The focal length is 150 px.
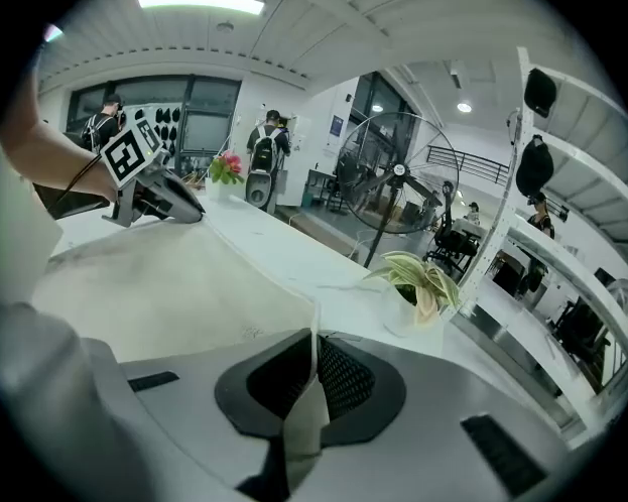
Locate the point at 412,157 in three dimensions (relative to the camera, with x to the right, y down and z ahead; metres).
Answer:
(0.607, -0.581, 0.762)

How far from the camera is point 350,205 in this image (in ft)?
3.267

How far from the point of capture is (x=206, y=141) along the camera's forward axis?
211.6 centimetres

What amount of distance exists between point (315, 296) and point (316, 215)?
268.3cm

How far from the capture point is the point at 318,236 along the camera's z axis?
6.502ft

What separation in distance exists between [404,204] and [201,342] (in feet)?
3.661

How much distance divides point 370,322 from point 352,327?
24 mm

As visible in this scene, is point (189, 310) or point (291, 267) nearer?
point (189, 310)

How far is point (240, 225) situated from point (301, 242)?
0.133m

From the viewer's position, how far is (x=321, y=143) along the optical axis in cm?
295.2

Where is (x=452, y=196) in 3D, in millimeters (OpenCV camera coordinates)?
(842, -343, 714)

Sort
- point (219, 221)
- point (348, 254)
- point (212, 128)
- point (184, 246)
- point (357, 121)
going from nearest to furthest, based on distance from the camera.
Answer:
point (184, 246), point (219, 221), point (348, 254), point (212, 128), point (357, 121)

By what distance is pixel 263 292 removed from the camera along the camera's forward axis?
15.0 cm

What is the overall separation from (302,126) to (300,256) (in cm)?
333.1

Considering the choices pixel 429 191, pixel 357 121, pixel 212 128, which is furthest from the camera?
pixel 357 121

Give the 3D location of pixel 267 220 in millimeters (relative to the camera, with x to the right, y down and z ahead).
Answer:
(-110, -74, 352)

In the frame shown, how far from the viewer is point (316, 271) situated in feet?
0.676

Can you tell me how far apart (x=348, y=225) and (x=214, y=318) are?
8.220 feet

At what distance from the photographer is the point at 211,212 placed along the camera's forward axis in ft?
1.063

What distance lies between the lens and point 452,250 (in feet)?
5.241

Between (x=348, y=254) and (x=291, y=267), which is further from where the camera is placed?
(x=348, y=254)

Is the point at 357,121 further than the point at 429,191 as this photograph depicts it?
Yes

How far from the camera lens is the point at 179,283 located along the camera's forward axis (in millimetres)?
131
